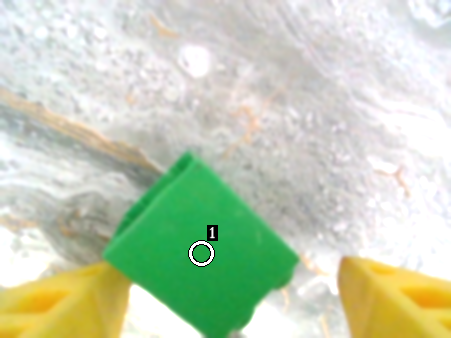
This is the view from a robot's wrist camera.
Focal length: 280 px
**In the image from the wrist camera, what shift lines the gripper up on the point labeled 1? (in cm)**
left by 0.8 centimeters, up by 2.3 centimeters

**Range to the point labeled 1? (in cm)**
6.9 centimeters

